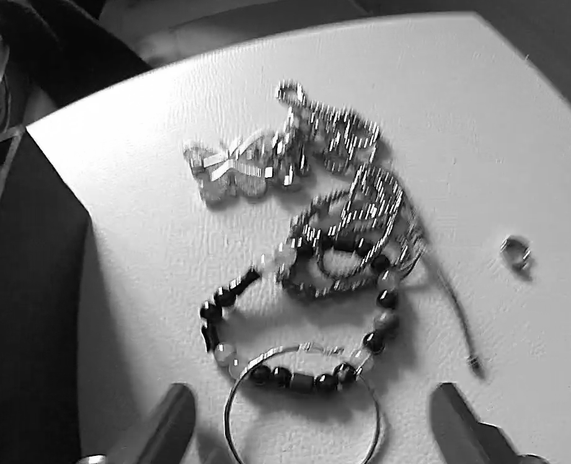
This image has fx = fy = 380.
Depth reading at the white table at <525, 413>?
Approximately 0.104 m.
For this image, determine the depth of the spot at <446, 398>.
Approximately 0.089 m.
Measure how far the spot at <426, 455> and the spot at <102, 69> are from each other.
Approximately 0.776 m.
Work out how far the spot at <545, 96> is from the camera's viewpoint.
Approximately 0.179 m.
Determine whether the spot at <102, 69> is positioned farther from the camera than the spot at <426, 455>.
Yes.
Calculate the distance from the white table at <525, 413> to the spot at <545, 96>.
Approximately 0.179 m.
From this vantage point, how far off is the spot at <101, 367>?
Approximately 0.124 m.
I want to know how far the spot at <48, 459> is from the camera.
Approximately 0.087 m.
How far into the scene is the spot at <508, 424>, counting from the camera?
Approximately 0.103 m.
